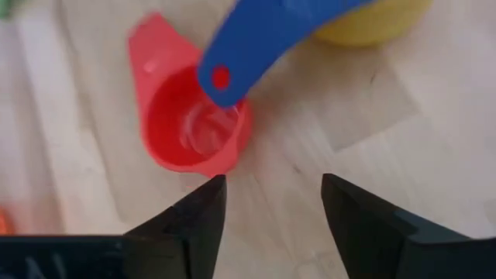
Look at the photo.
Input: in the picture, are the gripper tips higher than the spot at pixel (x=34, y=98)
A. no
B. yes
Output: A
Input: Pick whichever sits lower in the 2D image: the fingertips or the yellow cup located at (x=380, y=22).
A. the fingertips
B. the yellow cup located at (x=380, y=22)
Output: A
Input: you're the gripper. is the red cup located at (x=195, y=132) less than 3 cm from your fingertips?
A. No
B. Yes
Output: A
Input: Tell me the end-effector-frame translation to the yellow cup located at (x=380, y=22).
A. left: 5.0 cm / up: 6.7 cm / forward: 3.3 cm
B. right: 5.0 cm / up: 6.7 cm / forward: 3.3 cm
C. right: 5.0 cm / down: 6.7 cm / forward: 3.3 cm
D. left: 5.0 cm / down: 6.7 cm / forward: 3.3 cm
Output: B
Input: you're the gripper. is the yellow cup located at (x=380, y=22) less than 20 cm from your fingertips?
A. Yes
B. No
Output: A
